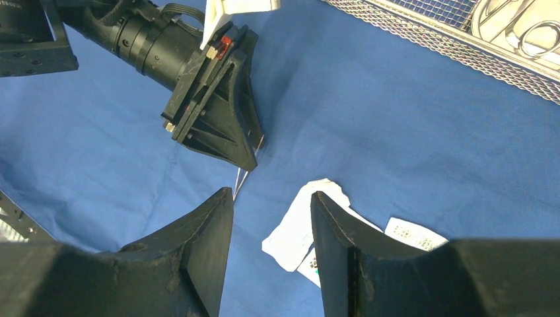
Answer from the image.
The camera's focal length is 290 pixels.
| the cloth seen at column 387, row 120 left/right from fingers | right 0.115 m |
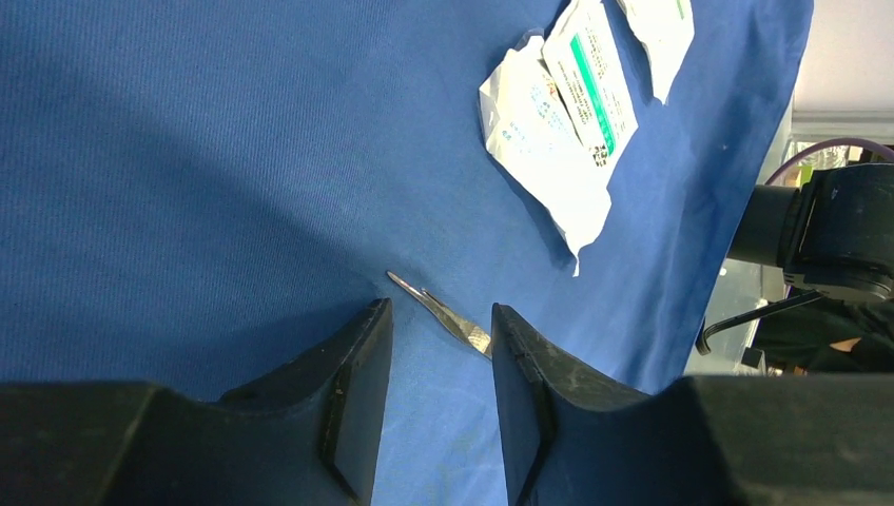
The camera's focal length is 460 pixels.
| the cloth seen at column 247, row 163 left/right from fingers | left 0.045 m |
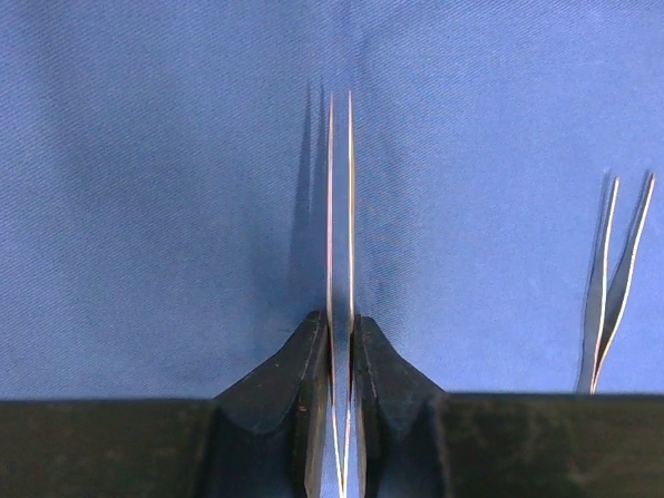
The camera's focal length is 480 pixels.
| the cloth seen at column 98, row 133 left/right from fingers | left 0.055 m |
